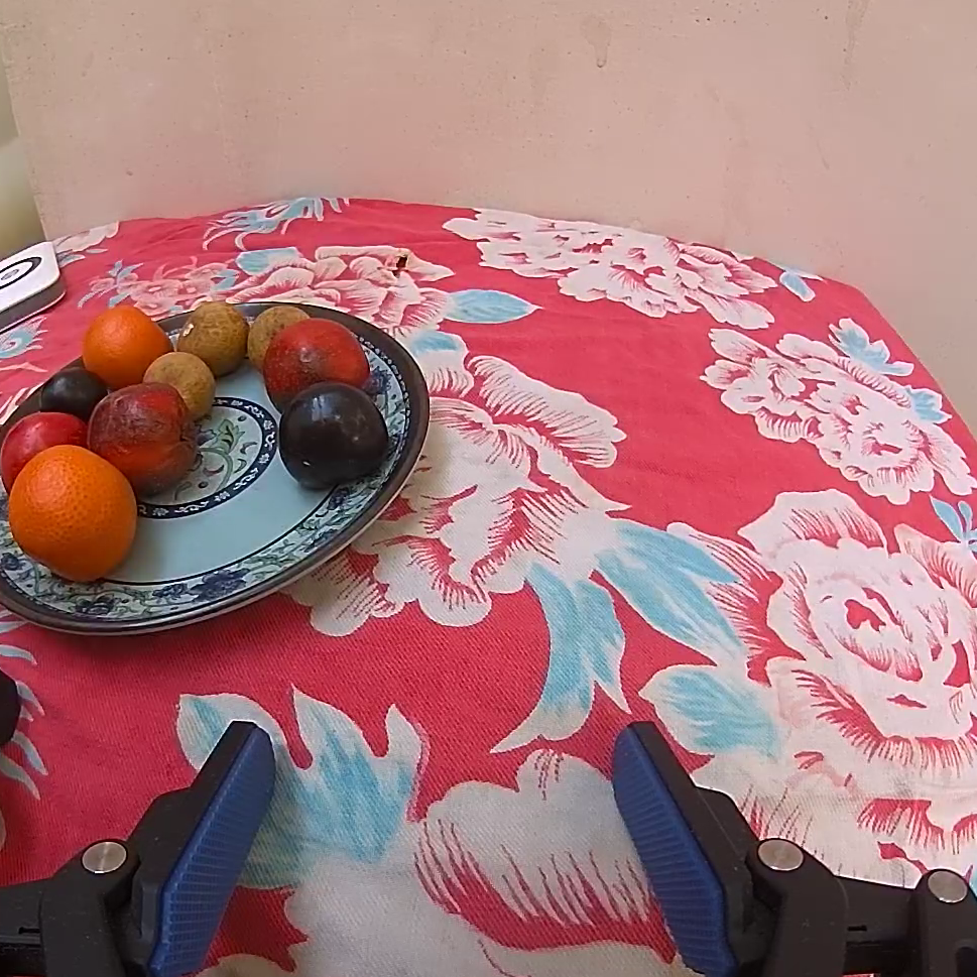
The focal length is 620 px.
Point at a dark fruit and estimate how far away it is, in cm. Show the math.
Pixel: (335, 434)
Endpoints: (280, 448), (382, 418)
Span in the image = sqrt((382 - 280)^2 + (448 - 418)^2) = 106 px
Real span: about 2.8 cm
Depth = focal length * real span / span in the image = 620 * 2.8 / 106 = 16.4 cm
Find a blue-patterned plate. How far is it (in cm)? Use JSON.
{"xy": [240, 529], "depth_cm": 15.7}
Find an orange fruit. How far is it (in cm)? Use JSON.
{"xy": [72, 507], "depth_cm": 12.7}
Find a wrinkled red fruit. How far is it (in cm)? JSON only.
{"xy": [313, 352], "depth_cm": 16.7}
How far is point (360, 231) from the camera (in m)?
0.286
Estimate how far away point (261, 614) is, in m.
0.145
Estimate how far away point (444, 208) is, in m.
0.312
